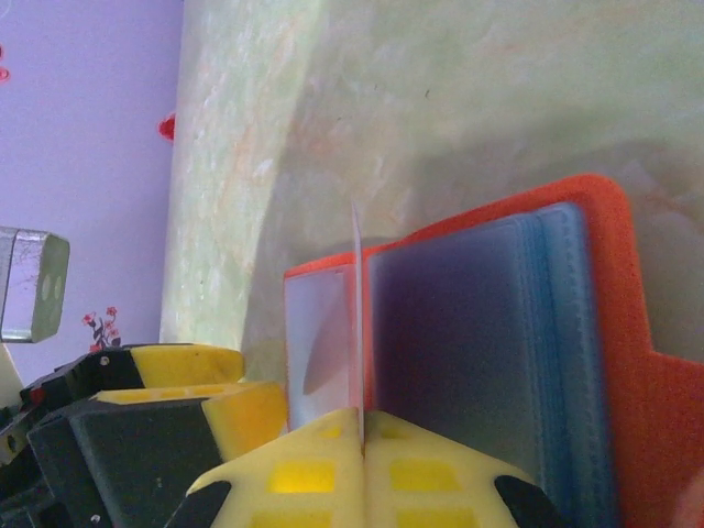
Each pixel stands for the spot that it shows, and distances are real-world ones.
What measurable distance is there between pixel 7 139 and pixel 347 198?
1.672 ft

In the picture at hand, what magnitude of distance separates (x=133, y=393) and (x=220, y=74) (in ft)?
0.847

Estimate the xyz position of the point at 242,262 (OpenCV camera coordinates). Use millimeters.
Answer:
(-68, -1, 259)

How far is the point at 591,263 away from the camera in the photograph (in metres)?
0.076

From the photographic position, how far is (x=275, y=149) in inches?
8.75

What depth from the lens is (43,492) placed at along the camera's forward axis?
128mm

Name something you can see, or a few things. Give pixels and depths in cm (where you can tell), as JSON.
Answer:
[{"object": "card", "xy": [358, 319]}, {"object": "holder", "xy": [627, 363], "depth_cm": 7.1}]

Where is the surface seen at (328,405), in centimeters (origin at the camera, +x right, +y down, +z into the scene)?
(-0.9, 4.9, 15.0)

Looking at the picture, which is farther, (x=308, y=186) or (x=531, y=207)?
(x=308, y=186)

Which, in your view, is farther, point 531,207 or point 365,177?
point 365,177

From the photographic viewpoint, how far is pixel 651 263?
2.92 inches

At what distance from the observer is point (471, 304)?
0.091m

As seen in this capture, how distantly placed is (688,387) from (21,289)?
0.193 meters

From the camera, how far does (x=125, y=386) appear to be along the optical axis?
0.231m

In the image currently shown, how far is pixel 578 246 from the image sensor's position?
0.246ft

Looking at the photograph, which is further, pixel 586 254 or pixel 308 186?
pixel 308 186

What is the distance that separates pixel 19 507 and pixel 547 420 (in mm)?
155

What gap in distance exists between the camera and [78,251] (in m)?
0.532
